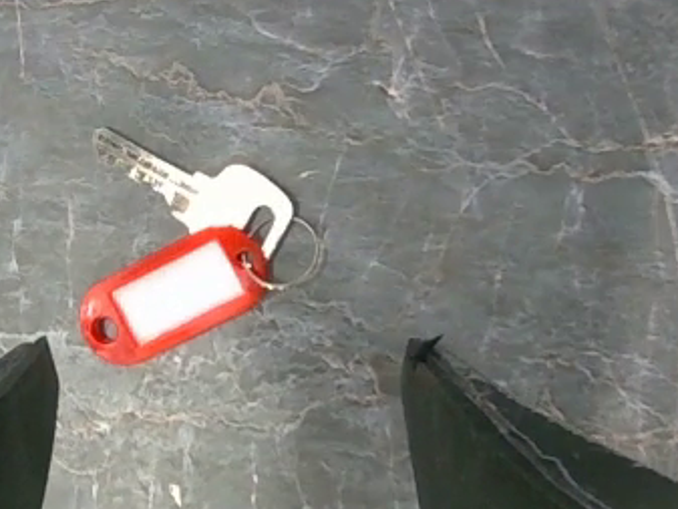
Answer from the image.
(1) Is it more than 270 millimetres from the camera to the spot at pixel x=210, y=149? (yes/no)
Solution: No.
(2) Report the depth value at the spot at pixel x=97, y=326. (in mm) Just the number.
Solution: 206
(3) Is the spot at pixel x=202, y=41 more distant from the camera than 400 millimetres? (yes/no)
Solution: No.
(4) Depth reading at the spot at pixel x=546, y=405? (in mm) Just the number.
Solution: 193
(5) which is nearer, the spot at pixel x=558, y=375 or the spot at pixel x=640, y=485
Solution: spot at pixel x=640, y=485
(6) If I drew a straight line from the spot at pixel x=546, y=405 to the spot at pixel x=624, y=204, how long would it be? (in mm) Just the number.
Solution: 46
